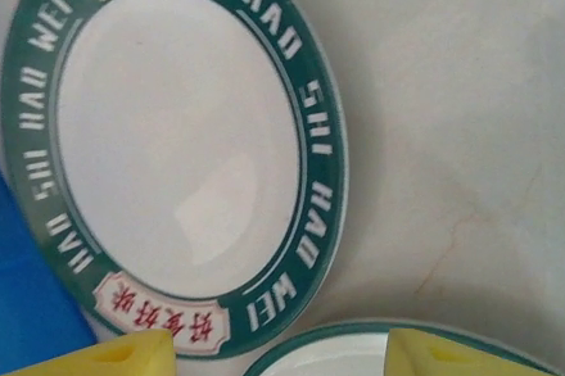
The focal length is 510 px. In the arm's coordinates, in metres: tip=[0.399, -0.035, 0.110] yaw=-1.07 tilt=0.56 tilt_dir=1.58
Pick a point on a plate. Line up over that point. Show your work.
Plate: pixel (175, 139)
Spot straight below the gripper: (411, 222)
Offset right in the picture ~ -0.099 m
Offset up in the picture ~ 0.022 m
Picture right, in the arm's axes = (cos(yaw), sin(yaw)) = (cos(-1.07), sin(-1.07)) = (0.480, -0.877)
Picture up, in the arm's axes = (-sin(yaw), cos(yaw)) = (0.877, 0.480)
Move = offset right * picture right + offset up * picture up = -0.099 * (0.480, -0.877) + 0.022 * (0.877, 0.480) = (-0.028, 0.097) m
New position = tip + move = (0.399, -0.035) + (-0.028, 0.097) = (0.371, 0.062) m
Length of the move = sqrt((-0.028)**2 + 0.097**2) = 0.101 m
Lined up to begin with (within 0.02 m)? 0.101 >= 0.02, so no
